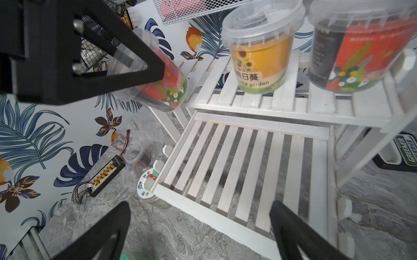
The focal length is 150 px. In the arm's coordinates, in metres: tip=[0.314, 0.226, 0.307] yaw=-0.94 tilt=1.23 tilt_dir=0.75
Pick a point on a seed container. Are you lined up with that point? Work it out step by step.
Seed container: at (162, 88)
Going straight down, the gripper lands at: (246, 253)
Error right in the image ≈ -0.040 m
Error up in the image ≈ 0.112 m
Image right, in the arm's axes = (cos(yaw), sin(yaw)) = (cos(-0.94), sin(-0.94)) = (0.590, -0.808)
Image up, in the arm's axes = (-sin(yaw), cos(yaw)) = (0.808, 0.590)
Move = error right × image right + error up × image up = -0.040 × (0.590, -0.808) + 0.112 × (0.808, 0.590) = (0.067, 0.098) m
New position = tip + move = (0.314, 0.226) + (0.067, 0.098) = (0.381, 0.324) m
Distance to move = √(0.067² + 0.098²) = 0.119 m
Lined up (within 0.02 m)? 0.119 ≥ 0.02, so no
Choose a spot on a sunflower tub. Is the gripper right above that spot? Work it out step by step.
Sunflower tub: at (257, 60)
Going straight down, the gripper lands at: (246, 253)
Error right in the image ≈ 0.060 m
Error up in the image ≈ 0.105 m
Image right, in the arm's axes = (cos(yaw), sin(yaw)) = (cos(-0.94), sin(-0.94)) = (0.590, -0.808)
Image up, in the arm's axes = (-sin(yaw), cos(yaw)) = (0.808, 0.590)
Move = error right × image right + error up × image up = 0.060 × (0.590, -0.808) + 0.105 × (0.808, 0.590) = (0.120, 0.013) m
New position = tip + move = (0.314, 0.226) + (0.120, 0.013) = (0.434, 0.239) m
Distance to move = √(0.120² + 0.013²) = 0.121 m
Lined up (within 0.02 m)? 0.121 ≥ 0.02, so no
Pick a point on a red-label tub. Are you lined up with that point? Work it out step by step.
Red-label tub: at (360, 50)
Going straight down, the gripper lands at: (246, 253)
Error right in the image ≈ 0.125 m
Error up in the image ≈ 0.081 m
Image right, in the arm's axes = (cos(yaw), sin(yaw)) = (cos(-0.94), sin(-0.94)) = (0.590, -0.808)
Image up, in the arm's axes = (-sin(yaw), cos(yaw)) = (0.808, 0.590)
Move = error right × image right + error up × image up = 0.125 × (0.590, -0.808) + 0.081 × (0.808, 0.590) = (0.139, -0.053) m
New position = tip + move = (0.314, 0.226) + (0.139, -0.053) = (0.453, 0.173) m
Distance to move = √(0.139² + (-0.053)²) = 0.149 m
Lined up (within 0.02 m)? 0.149 ≥ 0.02, so no
